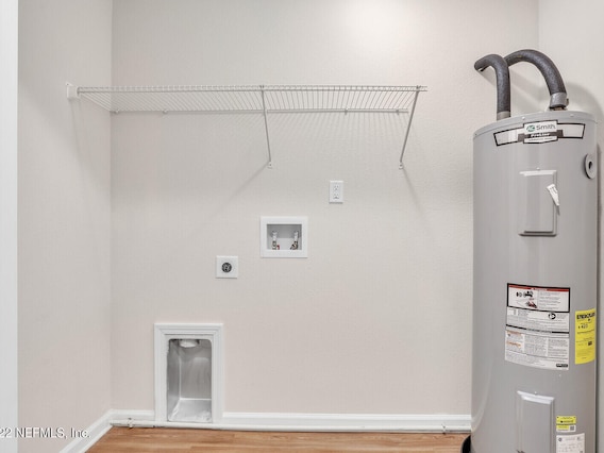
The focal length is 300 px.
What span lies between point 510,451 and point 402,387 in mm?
531

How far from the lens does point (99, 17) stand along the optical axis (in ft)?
5.10

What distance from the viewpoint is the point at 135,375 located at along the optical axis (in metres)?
1.64

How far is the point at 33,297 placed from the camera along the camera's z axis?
3.98ft

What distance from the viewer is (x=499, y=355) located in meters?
1.13

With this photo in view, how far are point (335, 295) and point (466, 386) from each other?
2.71 ft

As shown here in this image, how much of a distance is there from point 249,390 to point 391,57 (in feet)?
6.20

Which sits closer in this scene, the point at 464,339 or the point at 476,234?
the point at 476,234

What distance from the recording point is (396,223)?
5.14 feet

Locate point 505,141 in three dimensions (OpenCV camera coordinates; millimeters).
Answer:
(753, -312, 1089)

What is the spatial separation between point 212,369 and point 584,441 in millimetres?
1592

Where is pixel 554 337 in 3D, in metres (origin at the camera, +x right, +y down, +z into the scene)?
(0.88, 0.39, 1.02)

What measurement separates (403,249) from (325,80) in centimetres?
97

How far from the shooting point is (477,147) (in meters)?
1.21

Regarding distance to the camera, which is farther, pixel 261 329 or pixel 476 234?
pixel 261 329

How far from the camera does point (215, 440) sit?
1516mm

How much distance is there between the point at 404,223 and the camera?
1564 millimetres

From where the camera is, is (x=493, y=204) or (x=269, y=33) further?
(x=269, y=33)

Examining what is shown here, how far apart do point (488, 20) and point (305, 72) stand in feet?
3.21

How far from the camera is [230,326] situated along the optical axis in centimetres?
162

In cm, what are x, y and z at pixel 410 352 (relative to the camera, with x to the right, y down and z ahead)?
(57, 66, 156)
